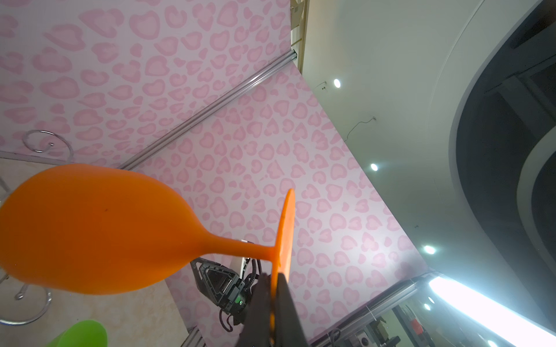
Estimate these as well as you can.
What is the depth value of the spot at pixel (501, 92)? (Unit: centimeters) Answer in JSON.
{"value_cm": 161.6}
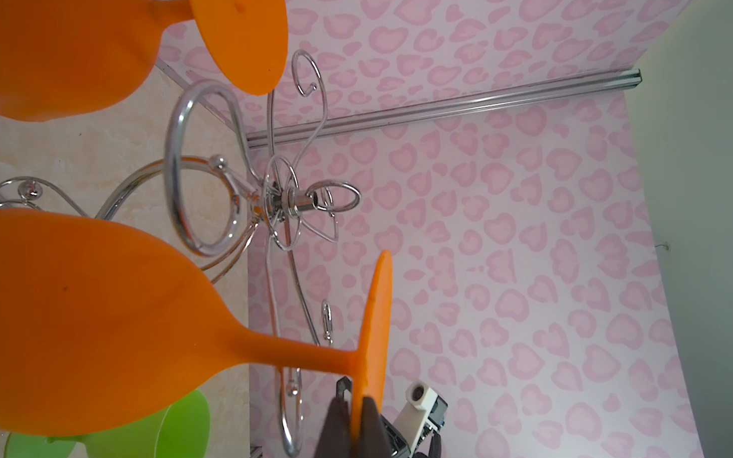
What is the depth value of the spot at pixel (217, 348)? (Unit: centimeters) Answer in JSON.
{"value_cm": 12.0}
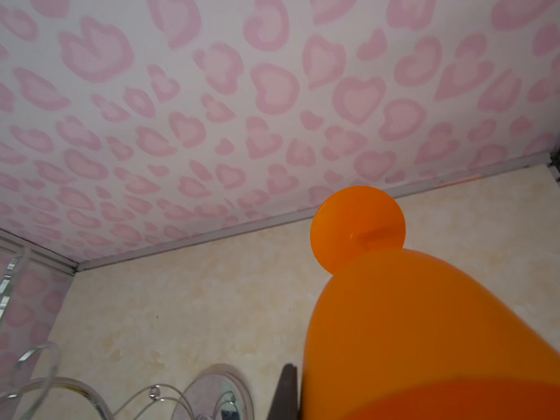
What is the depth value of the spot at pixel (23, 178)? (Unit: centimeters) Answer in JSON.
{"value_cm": 57.9}
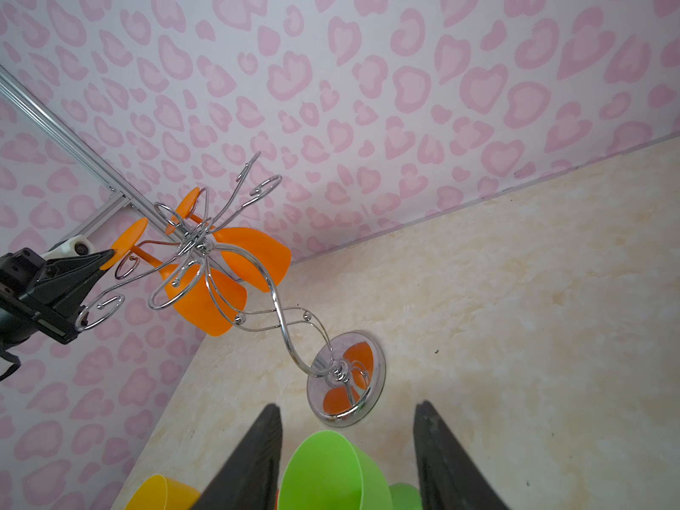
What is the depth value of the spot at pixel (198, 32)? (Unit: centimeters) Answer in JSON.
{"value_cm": 53.7}
